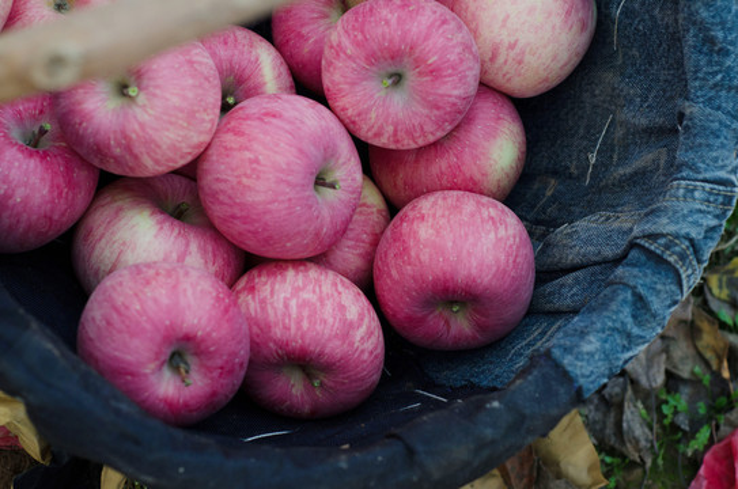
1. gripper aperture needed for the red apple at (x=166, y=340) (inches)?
3.1
